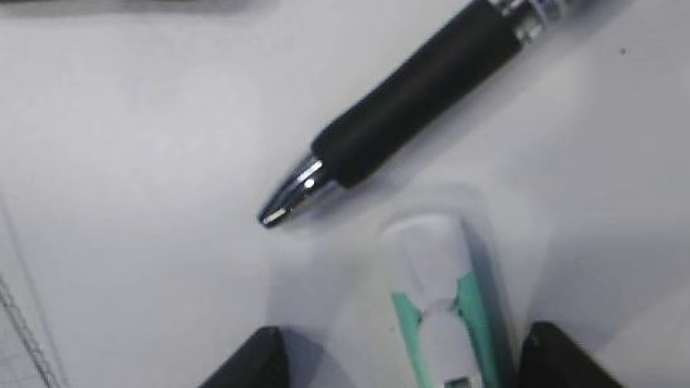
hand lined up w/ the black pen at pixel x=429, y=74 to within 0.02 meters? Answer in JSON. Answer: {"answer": false}
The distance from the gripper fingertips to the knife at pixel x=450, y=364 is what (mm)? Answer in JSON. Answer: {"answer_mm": 14}
